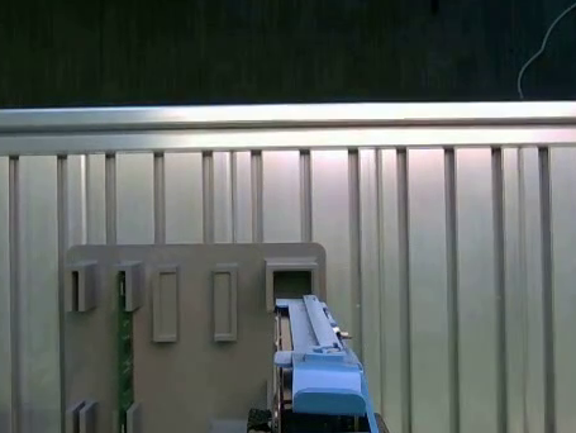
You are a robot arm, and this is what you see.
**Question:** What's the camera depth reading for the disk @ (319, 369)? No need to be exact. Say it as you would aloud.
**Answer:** one hundred twenty-four millimetres

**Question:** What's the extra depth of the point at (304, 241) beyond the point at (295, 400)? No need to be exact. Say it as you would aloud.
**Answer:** two hundred ninety-two millimetres

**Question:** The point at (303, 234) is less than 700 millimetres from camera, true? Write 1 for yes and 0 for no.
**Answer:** 1

